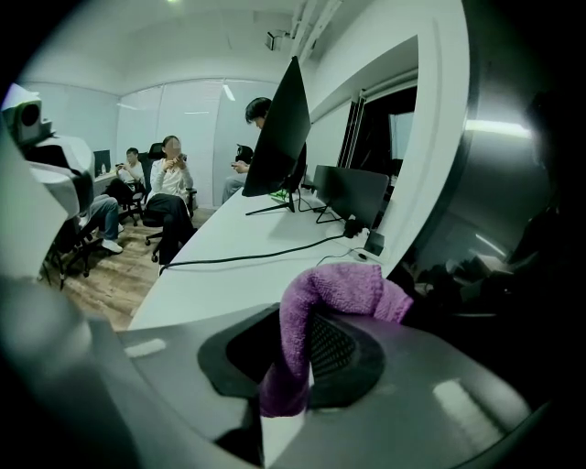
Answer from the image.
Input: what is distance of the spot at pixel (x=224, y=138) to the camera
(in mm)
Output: 2000 mm
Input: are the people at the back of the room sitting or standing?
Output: sitting down
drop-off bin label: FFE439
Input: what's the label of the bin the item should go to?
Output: the item should go to the bin labelled FFE439.
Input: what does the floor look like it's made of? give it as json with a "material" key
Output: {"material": "wood or wood-look planks"}
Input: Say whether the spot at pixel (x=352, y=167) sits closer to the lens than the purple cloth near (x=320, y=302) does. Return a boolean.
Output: false
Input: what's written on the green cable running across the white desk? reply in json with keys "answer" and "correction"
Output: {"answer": null, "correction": "the cable on the desk is black, not green, and no writing can be seen on it"}
